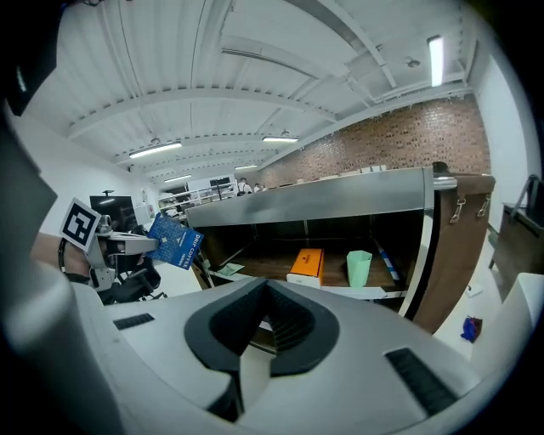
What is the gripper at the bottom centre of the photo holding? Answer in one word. Nothing
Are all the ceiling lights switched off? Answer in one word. No
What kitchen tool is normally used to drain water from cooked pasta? A colander
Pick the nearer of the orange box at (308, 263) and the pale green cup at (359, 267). pale green cup
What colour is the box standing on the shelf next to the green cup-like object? Orange
